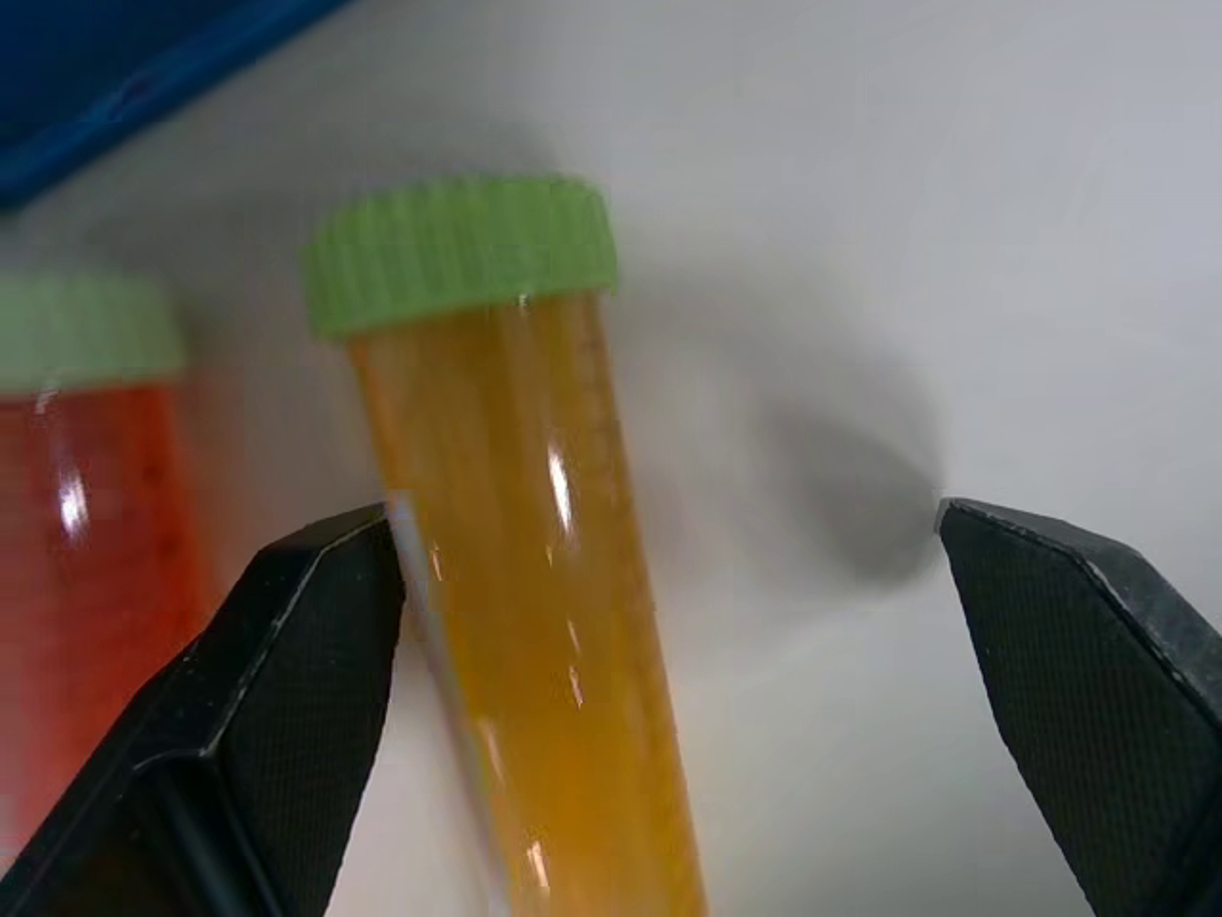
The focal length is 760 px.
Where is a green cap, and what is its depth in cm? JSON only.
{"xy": [409, 253], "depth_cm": 7.7}
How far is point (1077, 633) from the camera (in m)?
0.07
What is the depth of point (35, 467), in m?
0.08
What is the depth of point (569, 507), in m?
0.08
